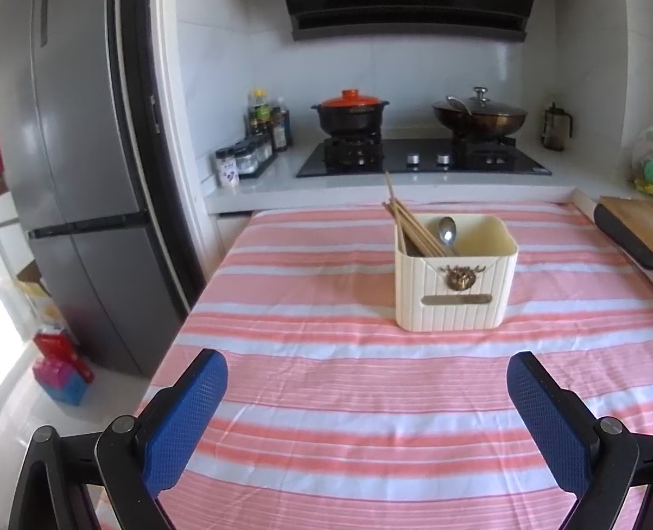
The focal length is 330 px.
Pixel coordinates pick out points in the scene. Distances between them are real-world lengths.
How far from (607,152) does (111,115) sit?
4.950ft

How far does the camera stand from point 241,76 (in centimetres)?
107.7

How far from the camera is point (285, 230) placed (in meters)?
0.762

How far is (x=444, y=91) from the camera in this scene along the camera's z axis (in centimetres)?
113.7

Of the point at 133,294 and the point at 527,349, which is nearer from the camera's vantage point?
the point at 527,349

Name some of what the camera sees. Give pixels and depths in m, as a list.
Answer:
- striped tablecloth (347,441): 0.329 m
- chopsticks (409,224): 0.476 m
- cream utensil holder (455,279): 0.395 m
- metal spoon (447,230): 0.480 m

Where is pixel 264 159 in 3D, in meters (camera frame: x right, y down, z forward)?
(-0.213, -0.350, 1.076)

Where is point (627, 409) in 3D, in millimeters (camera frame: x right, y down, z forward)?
(365, 187, 259)

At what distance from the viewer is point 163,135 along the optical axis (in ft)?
2.380

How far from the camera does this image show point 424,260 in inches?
15.41

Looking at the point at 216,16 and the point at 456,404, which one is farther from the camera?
the point at 216,16

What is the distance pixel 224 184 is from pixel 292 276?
1.510 ft

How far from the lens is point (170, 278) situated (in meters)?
0.979

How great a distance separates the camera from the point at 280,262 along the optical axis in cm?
64.8

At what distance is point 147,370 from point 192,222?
859 mm

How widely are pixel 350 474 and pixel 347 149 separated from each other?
912 mm

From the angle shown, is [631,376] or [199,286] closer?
[631,376]

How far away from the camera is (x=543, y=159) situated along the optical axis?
0.937 meters
